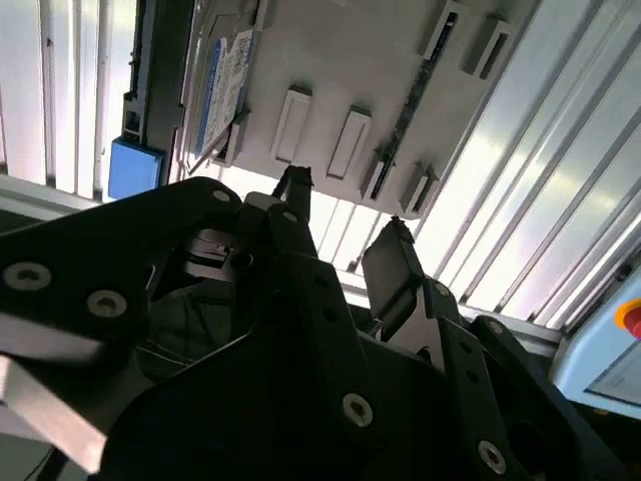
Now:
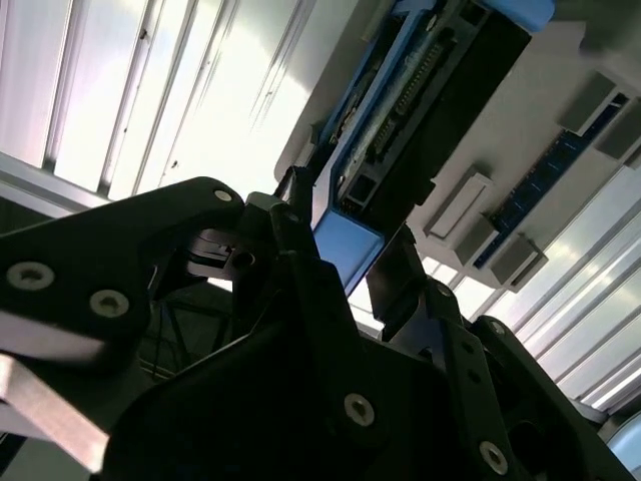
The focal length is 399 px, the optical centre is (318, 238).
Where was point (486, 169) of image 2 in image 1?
[365, 108]
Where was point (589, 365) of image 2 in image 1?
[530, 284]
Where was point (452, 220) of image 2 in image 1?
[345, 161]
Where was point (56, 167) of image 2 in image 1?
[9, 170]
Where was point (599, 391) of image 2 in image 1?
[548, 309]
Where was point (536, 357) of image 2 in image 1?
[475, 283]
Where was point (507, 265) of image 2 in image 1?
[408, 194]
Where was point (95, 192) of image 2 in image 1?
[46, 186]
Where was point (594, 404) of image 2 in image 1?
[548, 323]
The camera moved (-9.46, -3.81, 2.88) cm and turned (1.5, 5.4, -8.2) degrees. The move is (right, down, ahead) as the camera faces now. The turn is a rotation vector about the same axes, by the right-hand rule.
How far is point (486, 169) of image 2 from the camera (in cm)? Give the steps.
In image 1: (365, 108)
Lens distortion: small
Without the rotation = (365, 108) rotated by (-1.5, -5.4, 8.2) degrees = (344, 126)
Parallax in x = 344 − 486 = -142 px
Pixels from centre = 344 − 318 = 26 px
Depth = (focal length × move right − pixels from centre × move ahead) ÷ parallax = (399 × (-9.46) − 26 × 2.88) ÷ (-142) = (-3774.54 − 74.88) ÷ (-142) = -3849.42 ÷ (-142) = 27.1 cm
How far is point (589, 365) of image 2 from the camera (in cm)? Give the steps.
In image 1: (530, 284)
Lens distortion: small
Without the rotation = (530, 284) rotated by (-1.5, -5.4, 8.2) degrees = (476, 318)
Parallax in x = 476 − 589 = -113 px
Pixels from centre = 476 − 318 = 158 px
Depth = (focal length × move right − pixels from centre × move ahead) ÷ parallax = (399 × (-9.46) − 158 × 2.88) ÷ (-113) = (-3774.54 − 455.04) ÷ (-113) = -4229.58 ÷ (-113) = 37.4 cm
